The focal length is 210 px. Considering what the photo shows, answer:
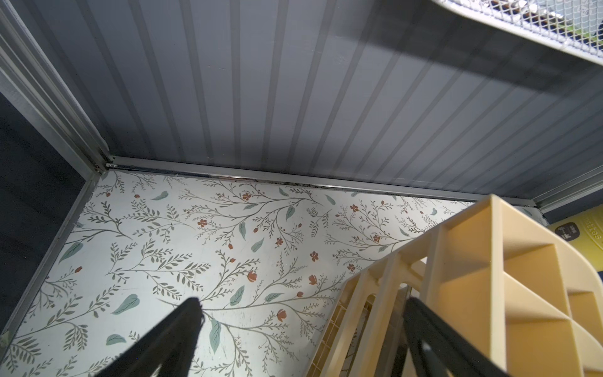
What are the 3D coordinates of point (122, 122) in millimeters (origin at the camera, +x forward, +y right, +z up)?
(370, -313, 108)

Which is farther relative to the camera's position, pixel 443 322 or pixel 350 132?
pixel 350 132

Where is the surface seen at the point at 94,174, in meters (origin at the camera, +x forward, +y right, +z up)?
(0.385, -0.378, 0.023)

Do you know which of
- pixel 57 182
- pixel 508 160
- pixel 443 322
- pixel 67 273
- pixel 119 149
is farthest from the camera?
pixel 508 160

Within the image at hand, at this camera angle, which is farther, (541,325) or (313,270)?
(313,270)

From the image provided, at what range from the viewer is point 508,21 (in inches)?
6.28

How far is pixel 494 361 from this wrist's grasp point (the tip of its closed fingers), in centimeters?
9.7

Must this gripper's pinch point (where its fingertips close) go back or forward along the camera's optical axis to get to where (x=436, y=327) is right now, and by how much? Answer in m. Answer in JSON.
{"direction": "back", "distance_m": 0.021}

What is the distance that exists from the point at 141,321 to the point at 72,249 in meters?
0.150

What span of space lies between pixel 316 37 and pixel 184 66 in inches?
7.49

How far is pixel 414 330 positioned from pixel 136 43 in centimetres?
39.7

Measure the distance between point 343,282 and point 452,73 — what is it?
37.0 centimetres

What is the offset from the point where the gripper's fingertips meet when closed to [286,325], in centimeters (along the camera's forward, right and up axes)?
(23.3, -2.3, -15.0)

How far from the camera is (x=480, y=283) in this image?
0.132 m

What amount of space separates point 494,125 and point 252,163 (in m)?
0.503

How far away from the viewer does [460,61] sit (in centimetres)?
31.8

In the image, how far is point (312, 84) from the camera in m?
0.335

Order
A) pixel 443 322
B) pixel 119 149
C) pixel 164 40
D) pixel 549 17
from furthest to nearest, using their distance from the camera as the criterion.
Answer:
pixel 119 149
pixel 164 40
pixel 549 17
pixel 443 322

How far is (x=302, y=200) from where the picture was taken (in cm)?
45.3

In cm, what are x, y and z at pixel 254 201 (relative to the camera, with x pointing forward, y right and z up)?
(42.4, -9.4, -2.6)

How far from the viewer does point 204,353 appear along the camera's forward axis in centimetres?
28.9

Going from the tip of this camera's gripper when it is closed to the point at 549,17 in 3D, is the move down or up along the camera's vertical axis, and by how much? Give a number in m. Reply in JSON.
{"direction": "up", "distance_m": 0.175}

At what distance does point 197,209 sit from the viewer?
38.9 cm

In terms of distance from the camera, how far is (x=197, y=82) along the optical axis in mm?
322

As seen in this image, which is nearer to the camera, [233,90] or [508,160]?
[233,90]

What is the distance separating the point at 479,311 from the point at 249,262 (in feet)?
1.029

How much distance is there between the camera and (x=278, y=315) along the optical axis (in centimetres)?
33.2
